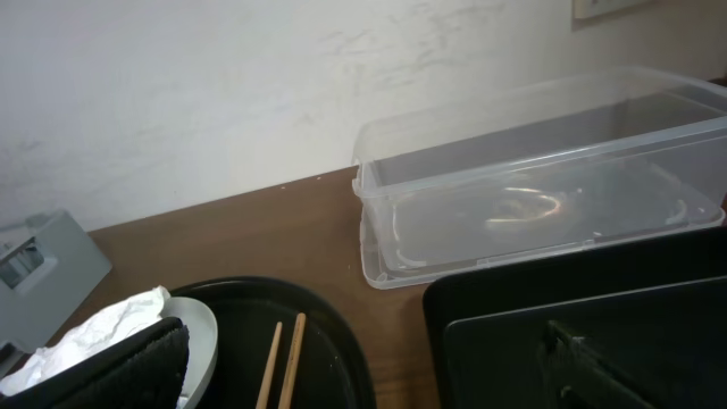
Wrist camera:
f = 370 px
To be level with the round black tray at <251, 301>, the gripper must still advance 23 centimetres.
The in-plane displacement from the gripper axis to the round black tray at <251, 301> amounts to 11 centimetres left and 18 centimetres down.
